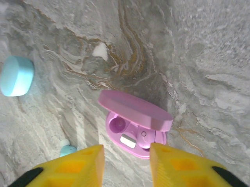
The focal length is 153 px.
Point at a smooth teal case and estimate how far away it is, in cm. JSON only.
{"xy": [15, 76], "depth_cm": 20.2}
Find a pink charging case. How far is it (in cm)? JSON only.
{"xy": [133, 140], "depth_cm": 13.4}
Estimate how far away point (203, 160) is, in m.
0.068
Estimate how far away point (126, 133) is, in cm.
13.8
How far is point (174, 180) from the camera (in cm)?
5.5
